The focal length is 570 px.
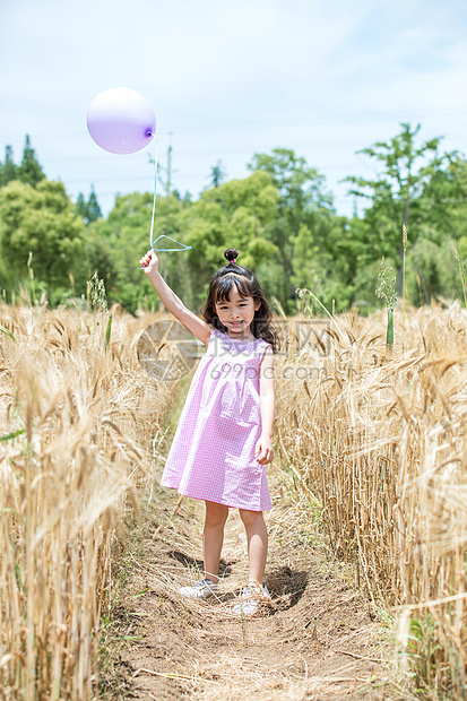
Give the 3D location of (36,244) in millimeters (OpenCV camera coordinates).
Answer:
(-6924, -3721, 20188)

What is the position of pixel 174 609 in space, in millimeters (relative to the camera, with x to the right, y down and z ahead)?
(-212, 938, 2072)

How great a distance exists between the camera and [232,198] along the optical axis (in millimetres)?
24141

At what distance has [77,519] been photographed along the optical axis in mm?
1275

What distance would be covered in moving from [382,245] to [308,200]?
664 inches

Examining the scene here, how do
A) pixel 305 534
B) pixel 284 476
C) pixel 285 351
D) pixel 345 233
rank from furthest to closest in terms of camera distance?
1. pixel 345 233
2. pixel 285 351
3. pixel 284 476
4. pixel 305 534

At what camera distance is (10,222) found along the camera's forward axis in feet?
68.1

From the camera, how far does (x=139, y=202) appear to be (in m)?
44.2

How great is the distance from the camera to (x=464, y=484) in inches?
50.4

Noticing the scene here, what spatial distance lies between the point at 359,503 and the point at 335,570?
1.36ft

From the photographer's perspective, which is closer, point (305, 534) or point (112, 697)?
point (112, 697)

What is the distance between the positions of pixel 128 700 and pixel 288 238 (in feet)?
98.2

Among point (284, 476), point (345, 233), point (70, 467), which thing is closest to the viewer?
point (70, 467)

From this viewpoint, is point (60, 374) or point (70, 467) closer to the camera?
point (70, 467)

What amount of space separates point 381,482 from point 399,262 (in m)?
15.5

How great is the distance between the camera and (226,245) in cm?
2284

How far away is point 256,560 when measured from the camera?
219 cm

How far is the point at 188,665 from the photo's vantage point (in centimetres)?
174

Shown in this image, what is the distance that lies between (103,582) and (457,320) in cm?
286

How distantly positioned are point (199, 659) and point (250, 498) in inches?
23.3

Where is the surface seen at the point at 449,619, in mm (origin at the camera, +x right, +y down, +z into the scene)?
(477, 593, 1267)

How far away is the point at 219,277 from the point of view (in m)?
2.42

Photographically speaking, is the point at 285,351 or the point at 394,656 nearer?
the point at 394,656
